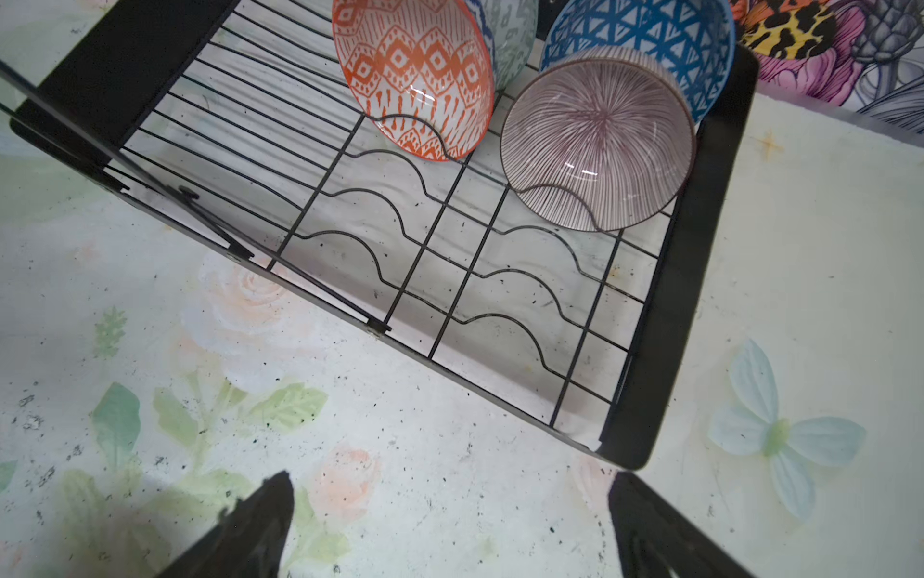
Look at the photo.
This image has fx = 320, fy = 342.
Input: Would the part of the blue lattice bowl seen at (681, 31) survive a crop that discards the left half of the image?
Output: yes
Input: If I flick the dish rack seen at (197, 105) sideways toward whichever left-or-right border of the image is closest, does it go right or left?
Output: left
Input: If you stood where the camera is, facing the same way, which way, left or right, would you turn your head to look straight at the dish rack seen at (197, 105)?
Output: left
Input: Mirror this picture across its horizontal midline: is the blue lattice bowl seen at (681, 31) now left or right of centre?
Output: right
